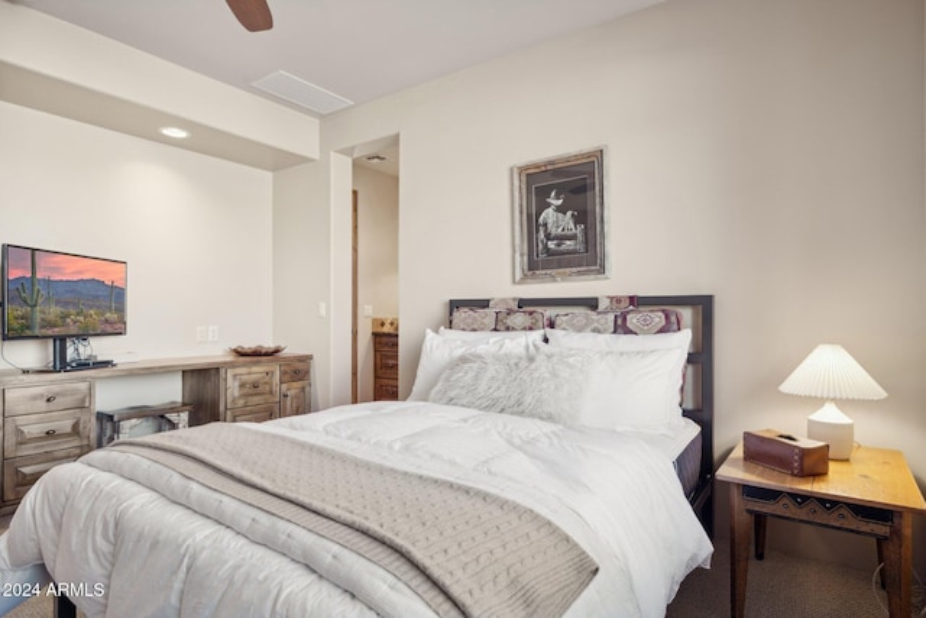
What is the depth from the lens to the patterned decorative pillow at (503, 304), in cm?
323.6
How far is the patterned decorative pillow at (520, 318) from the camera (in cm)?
303.2
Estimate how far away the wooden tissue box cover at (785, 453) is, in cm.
188.2
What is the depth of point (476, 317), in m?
3.215
